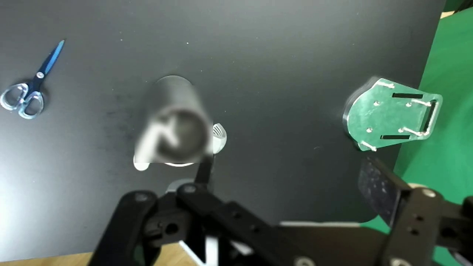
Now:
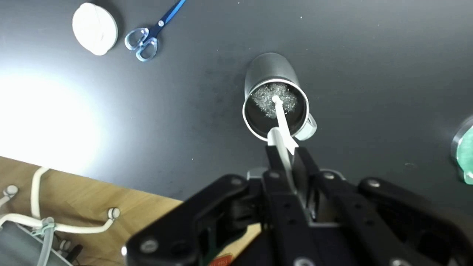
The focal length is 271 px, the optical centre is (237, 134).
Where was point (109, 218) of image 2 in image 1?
out of view
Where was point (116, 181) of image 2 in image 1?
[34, 254]
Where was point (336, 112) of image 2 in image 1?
[244, 120]
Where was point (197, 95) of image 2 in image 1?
[104, 138]
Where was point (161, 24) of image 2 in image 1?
[40, 76]
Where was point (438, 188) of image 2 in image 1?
[344, 161]
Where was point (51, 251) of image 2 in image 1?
out of view
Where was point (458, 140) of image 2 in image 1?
[346, 117]
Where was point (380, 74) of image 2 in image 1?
[270, 78]
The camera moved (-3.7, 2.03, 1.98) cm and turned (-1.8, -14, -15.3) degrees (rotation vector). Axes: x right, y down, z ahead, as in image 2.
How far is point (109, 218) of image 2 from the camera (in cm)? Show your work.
Match in image 1: out of view, so can't triangulate
Depth by eye ≈ 164.1 cm
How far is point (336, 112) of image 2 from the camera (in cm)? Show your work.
Match in image 1: (244, 120)
Lens distortion: small
Corrected for the turn = (244, 120) rotated by (1.8, 14, 15.3) degrees = (316, 122)
Shift in x = 316 - 336 = -20 px
Pixels from centre = 316 - 237 = 79 px
Depth = (focal length * move right - pixels from centre * move ahead) / shift = (271 * (-3.7) - 79 * 1.98) / (-20) = (-1002.7 - 156.42) / (-20) = -1159.12 / (-20) = 58.0 cm
